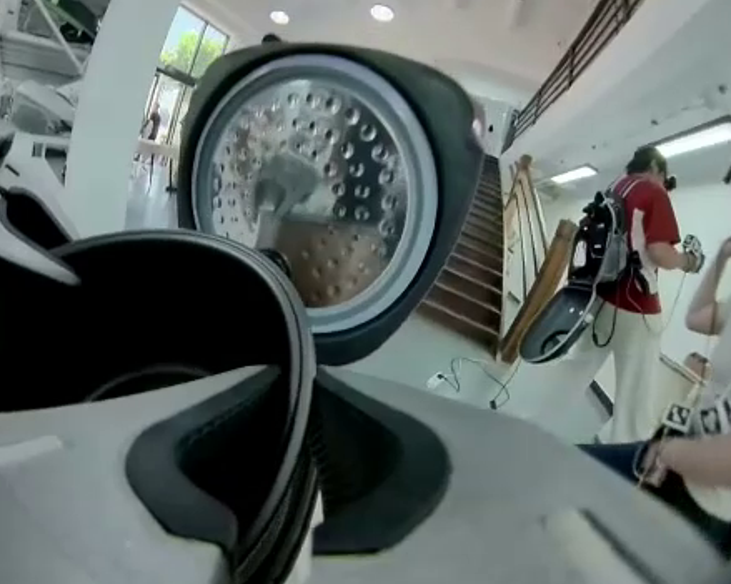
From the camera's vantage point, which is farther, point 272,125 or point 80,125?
point 80,125

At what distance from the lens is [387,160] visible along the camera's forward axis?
0.158m

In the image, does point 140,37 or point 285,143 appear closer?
point 285,143

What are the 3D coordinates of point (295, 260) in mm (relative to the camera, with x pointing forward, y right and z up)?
(211, -60, 27)

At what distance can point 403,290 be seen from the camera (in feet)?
0.616

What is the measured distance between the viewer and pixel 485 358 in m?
2.125

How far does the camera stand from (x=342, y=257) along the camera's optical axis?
198 mm

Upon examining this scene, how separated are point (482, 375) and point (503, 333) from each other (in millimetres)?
632

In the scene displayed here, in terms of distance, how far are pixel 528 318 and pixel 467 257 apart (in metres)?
1.049

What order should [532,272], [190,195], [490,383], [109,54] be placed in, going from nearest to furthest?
[190,195], [109,54], [490,383], [532,272]

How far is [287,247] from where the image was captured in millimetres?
209

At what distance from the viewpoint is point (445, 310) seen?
245.3 centimetres

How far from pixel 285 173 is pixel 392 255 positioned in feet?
0.355

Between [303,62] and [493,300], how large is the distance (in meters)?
2.828

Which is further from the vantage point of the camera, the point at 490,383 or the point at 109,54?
the point at 490,383

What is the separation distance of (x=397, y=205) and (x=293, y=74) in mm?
128

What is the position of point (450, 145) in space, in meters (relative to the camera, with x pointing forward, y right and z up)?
(0.135, 0.054, 0.083)

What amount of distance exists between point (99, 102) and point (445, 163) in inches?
46.59

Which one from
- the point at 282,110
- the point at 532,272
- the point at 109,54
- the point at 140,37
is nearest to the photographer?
the point at 282,110

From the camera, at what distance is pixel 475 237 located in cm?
313.4

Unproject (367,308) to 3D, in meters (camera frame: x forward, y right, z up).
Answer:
(0.202, 0.001, -0.013)

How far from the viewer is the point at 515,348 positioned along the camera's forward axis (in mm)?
2187

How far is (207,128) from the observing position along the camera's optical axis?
0.170m
